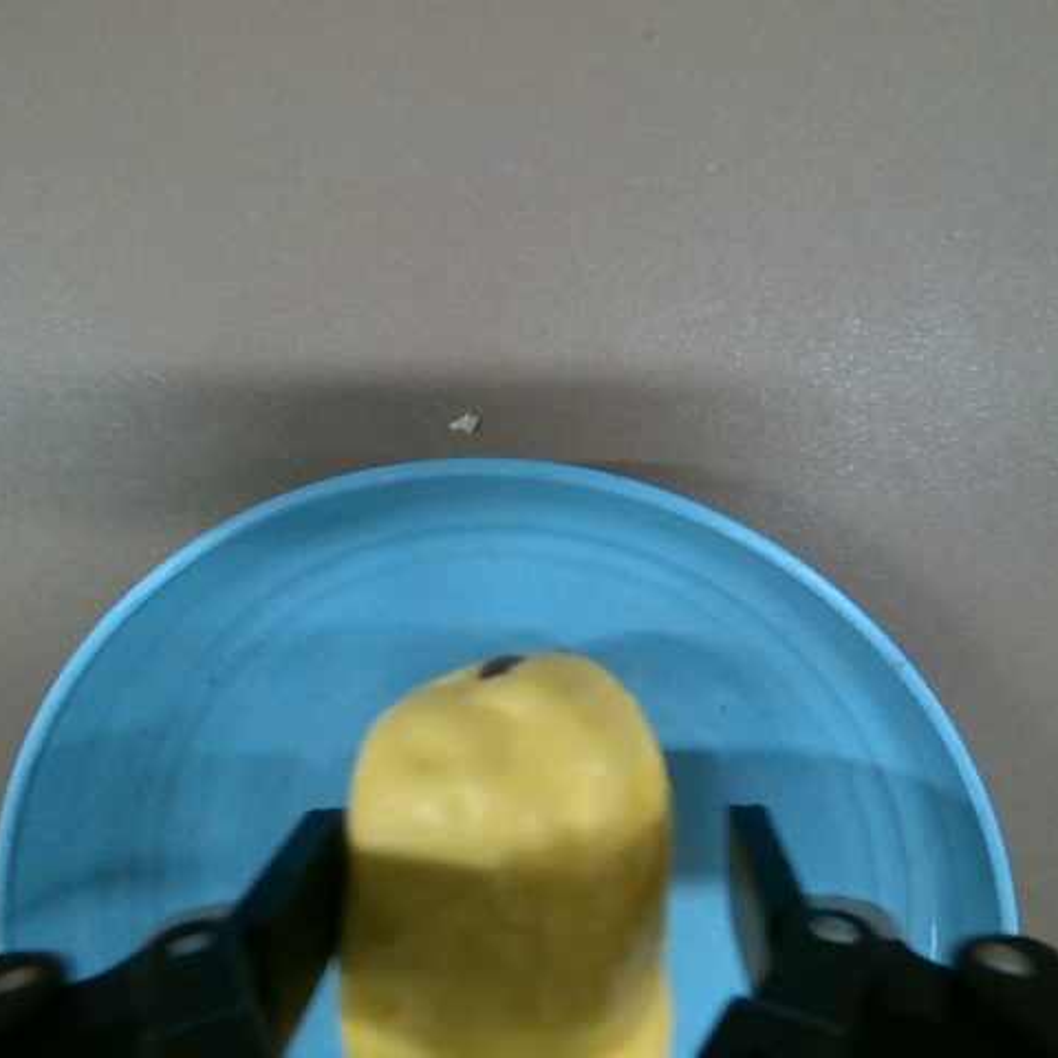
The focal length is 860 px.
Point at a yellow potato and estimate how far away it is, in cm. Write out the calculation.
Position in the image: (508, 799)
Edges: (351, 856), (668, 856)
Apparent size = 668 - 351 = 317 px
Real size: about 5.4 cm
Depth = focal length * real size / apparent size = 860 * 5.4 / 317 = 14.6 cm
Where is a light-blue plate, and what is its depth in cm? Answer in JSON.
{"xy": [208, 715], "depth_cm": 17.4}
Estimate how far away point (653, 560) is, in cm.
16.5
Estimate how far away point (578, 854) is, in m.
0.135
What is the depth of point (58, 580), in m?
0.183
